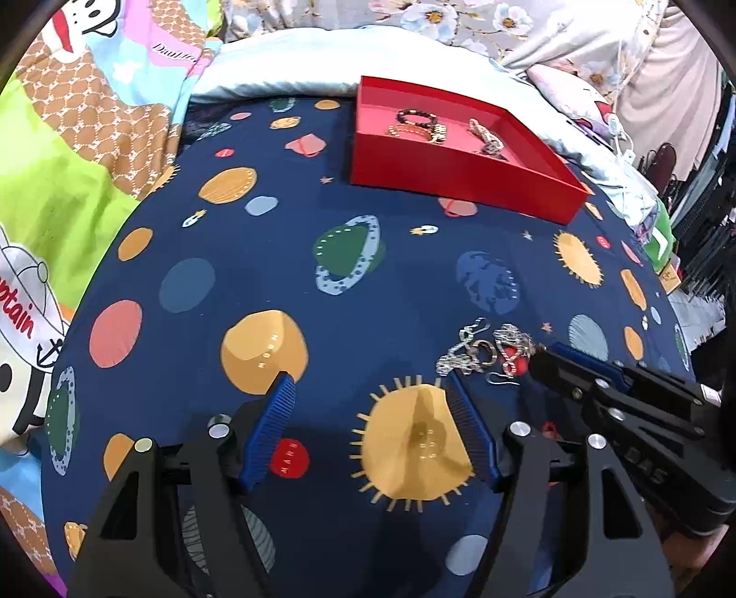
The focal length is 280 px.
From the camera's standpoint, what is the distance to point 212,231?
181 millimetres

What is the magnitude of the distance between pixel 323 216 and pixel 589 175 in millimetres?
610

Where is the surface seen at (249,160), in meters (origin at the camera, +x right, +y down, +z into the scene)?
(-0.116, -0.135, 0.236)

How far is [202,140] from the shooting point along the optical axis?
0.263 metres

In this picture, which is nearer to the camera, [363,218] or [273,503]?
[273,503]

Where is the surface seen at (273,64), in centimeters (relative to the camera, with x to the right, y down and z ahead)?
(-17.1, -42.2, 35.7)

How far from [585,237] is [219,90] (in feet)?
1.779

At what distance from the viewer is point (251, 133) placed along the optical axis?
273 millimetres

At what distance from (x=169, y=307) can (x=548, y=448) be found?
0.197 m

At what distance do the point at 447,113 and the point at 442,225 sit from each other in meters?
0.281

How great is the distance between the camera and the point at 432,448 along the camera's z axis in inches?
4.91

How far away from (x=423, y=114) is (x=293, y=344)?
385 millimetres

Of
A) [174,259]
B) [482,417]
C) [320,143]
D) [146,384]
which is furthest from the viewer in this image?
[320,143]

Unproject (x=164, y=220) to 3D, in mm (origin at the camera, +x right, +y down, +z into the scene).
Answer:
(-166, -65, 182)

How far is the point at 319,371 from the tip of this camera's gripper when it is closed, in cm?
2.6

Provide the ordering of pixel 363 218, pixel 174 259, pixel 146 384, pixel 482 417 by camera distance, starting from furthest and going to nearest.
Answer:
pixel 363 218, pixel 174 259, pixel 146 384, pixel 482 417

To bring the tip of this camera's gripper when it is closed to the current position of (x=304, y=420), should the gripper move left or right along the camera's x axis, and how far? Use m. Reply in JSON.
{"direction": "left", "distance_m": 0.030}

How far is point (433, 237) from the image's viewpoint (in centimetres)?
20.5

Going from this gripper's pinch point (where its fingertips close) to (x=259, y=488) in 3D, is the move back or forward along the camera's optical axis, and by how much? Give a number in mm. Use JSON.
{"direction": "back", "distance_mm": 28}

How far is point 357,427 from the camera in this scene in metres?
0.127

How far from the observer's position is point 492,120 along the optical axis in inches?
14.28

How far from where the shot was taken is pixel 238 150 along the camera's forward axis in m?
0.248

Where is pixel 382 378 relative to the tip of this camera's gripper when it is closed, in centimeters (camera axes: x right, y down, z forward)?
(0.7, 0.6, 1.2)

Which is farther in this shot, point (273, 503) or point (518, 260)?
point (518, 260)

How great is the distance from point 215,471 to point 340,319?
11.0 cm

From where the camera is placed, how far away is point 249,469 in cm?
6.3

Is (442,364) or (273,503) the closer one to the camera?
(273,503)
